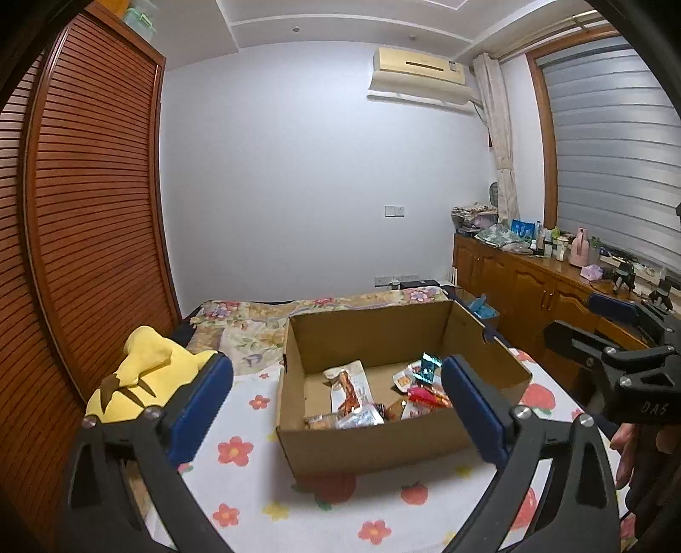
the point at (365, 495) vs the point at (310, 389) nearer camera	point at (365, 495)
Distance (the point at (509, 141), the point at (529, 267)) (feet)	4
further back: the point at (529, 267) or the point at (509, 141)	point at (509, 141)
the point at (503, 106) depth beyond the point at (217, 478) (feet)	4
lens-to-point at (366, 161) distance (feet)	6
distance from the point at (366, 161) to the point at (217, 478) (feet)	7
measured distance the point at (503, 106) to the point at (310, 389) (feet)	8
